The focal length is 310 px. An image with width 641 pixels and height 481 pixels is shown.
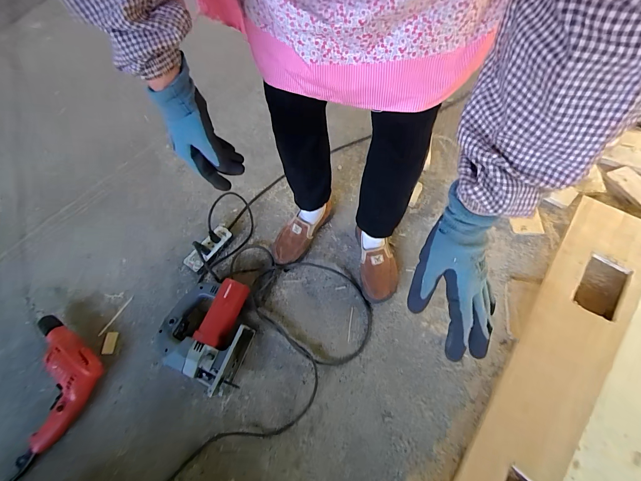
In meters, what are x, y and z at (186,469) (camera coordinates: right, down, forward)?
(-0.268, 0.459, 0.617)

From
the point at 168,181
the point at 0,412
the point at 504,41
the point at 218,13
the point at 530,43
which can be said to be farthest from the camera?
the point at 168,181

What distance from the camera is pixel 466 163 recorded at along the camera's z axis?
10.91 inches

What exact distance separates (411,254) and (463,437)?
419mm

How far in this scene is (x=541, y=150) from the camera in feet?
0.770

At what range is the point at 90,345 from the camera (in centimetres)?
71.1

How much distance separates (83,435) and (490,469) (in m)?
0.800

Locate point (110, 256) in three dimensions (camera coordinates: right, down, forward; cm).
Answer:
(-57.1, 4.4, 84.0)

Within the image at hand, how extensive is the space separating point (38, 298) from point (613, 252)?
1.366 meters

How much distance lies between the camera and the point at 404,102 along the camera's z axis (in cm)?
43.1

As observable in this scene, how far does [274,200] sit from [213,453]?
0.635m

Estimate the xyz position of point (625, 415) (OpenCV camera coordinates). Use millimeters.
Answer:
(541, 310, 547)

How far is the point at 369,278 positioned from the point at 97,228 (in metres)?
0.786

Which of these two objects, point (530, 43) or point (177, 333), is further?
point (177, 333)

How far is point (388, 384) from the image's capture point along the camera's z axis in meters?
0.679

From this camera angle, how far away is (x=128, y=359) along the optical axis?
0.713 meters

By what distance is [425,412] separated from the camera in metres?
0.647

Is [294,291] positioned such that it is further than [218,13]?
Yes

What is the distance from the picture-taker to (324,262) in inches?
32.53

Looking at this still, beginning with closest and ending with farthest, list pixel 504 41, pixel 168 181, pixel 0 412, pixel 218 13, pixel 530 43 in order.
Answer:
1. pixel 530 43
2. pixel 504 41
3. pixel 218 13
4. pixel 0 412
5. pixel 168 181

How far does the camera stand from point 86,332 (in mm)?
718

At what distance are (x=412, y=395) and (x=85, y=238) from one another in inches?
37.58

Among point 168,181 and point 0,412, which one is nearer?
point 0,412
